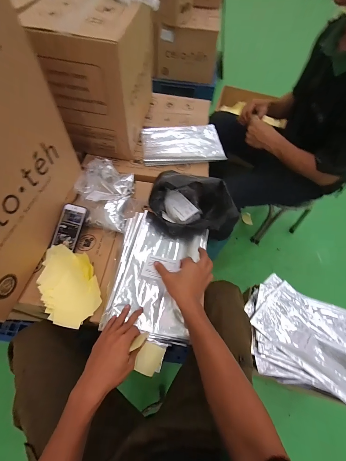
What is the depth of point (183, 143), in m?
0.80
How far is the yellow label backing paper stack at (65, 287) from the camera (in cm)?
51.4
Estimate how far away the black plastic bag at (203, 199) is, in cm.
57.4
